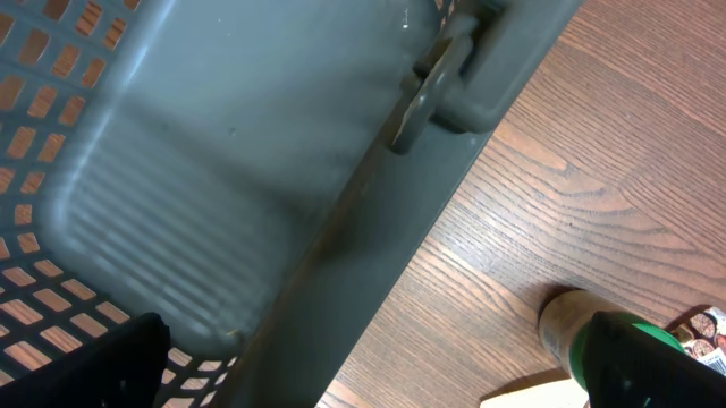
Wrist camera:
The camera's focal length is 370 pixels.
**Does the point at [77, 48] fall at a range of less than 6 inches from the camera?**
no

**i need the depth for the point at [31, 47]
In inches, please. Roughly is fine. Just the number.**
10

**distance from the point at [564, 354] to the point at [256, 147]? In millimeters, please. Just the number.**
290

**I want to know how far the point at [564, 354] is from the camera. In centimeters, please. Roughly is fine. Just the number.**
27

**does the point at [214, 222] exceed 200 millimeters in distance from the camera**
yes

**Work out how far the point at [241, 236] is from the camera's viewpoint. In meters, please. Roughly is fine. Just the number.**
0.32

